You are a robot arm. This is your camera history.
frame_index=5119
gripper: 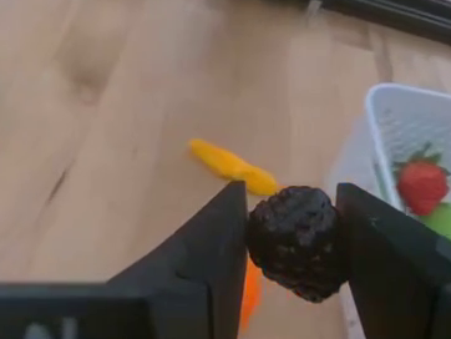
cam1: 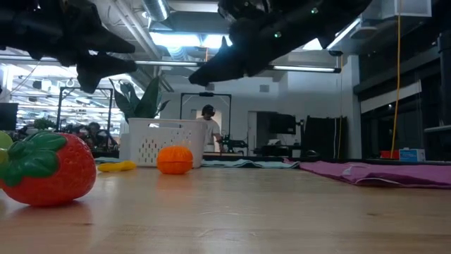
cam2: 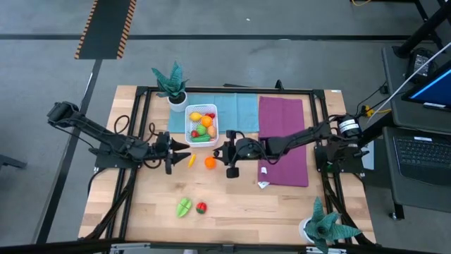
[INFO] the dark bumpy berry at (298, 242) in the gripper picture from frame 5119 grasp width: 2.2 centimeters
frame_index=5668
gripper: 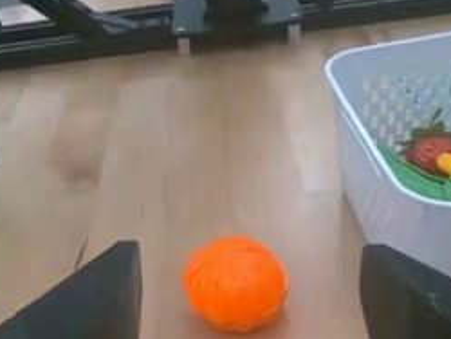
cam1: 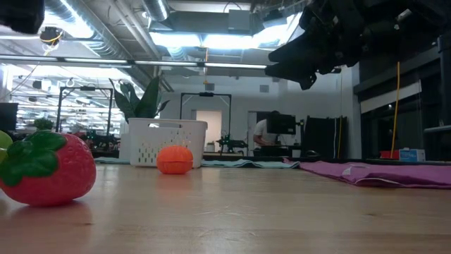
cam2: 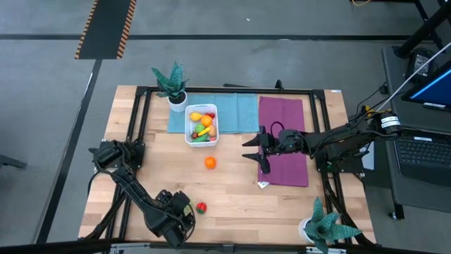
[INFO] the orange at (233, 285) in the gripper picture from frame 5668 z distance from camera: 28.9 centimeters
